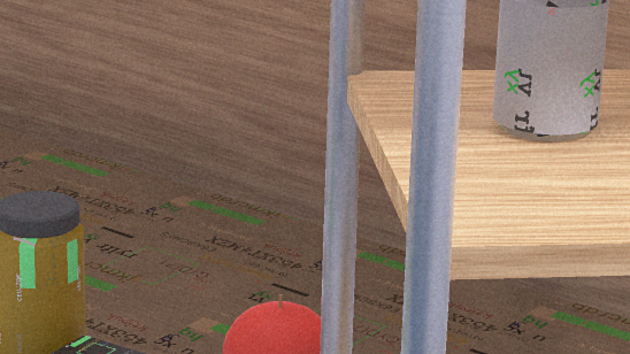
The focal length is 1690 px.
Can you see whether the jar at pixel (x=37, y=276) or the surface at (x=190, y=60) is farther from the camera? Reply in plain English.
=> The surface at (x=190, y=60) is further.
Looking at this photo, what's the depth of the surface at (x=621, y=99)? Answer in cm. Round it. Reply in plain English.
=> 101 centimeters, roughly.
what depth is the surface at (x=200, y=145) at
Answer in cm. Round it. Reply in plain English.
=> The camera is 170 centimeters from the surface at (x=200, y=145).
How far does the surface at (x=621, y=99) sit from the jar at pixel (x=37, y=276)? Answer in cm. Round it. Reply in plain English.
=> Somewhere around 45 centimeters.
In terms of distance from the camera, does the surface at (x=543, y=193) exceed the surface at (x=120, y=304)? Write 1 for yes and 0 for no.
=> 0
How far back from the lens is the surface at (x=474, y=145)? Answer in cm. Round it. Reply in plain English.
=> Its depth is about 93 centimeters.
